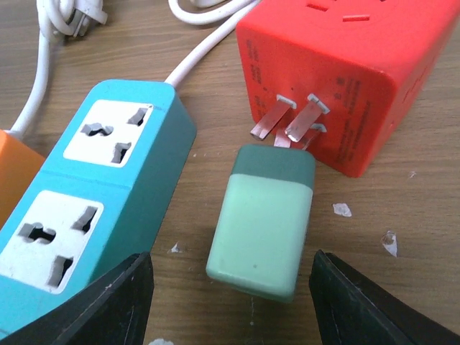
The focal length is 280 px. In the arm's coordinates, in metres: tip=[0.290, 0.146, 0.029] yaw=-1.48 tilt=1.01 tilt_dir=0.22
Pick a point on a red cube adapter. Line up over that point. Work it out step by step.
Red cube adapter: at (339, 68)
Where the gripper would land: (232, 270)
Error right in the picture ≈ 0.041 m
Error up in the picture ≈ 0.049 m
Picture right, in the arm's axes = (cos(yaw), sin(yaw)) = (cos(-1.48), sin(-1.48)) = (0.091, -0.996)
Picture up, in the arm's axes = (-sin(yaw), cos(yaw)) = (0.996, 0.091)
Move = error right · picture right + error up · picture up = 0.041 · (0.091, -0.996) + 0.049 · (0.996, 0.091) = (0.053, -0.036) m
New position = tip + move = (0.290, 0.146) + (0.053, -0.036) = (0.343, 0.110) m
Distance to move = √(0.053² + (-0.036)²) = 0.064 m
Lined up to begin with (within 0.02 m)? 0.064 ≥ 0.02, so no
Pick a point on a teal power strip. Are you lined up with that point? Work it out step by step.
Teal power strip: at (91, 210)
Where the gripper would land: (232, 270)
Error right in the picture ≈ -0.052 m
Error up in the picture ≈ 0.022 m
Picture right, in the arm's axes = (cos(yaw), sin(yaw)) = (cos(-1.48), sin(-1.48)) = (0.091, -0.996)
Picture up, in the arm's axes = (-sin(yaw), cos(yaw)) = (0.996, 0.091)
Move = error right · picture right + error up · picture up = -0.052 · (0.091, -0.996) + 0.022 · (0.996, 0.091) = (0.017, 0.054) m
New position = tip + move = (0.290, 0.146) + (0.017, 0.054) = (0.307, 0.200) m
Distance to move = √(0.017² + 0.054²) = 0.057 m
Lined up (within 0.02 m)? 0.057 ≥ 0.02, so no
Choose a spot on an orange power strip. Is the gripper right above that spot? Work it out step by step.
Orange power strip: at (21, 163)
Where the gripper would land: (232, 270)
Error right in the picture ≈ -0.110 m
Error up in the picture ≈ 0.057 m
Picture right, in the arm's axes = (cos(yaw), sin(yaw)) = (cos(-1.48), sin(-1.48)) = (0.091, -0.996)
Picture up, in the arm's axes = (-sin(yaw), cos(yaw)) = (0.996, 0.091)
Move = error right · picture right + error up · picture up = -0.110 · (0.091, -0.996) + 0.057 · (0.996, 0.091) = (0.047, 0.115) m
New position = tip + move = (0.290, 0.146) + (0.047, 0.115) = (0.337, 0.261) m
Distance to move = √(0.047² + 0.115²) = 0.124 m
Lined up (within 0.02 m)? 0.124 ≥ 0.02, so no
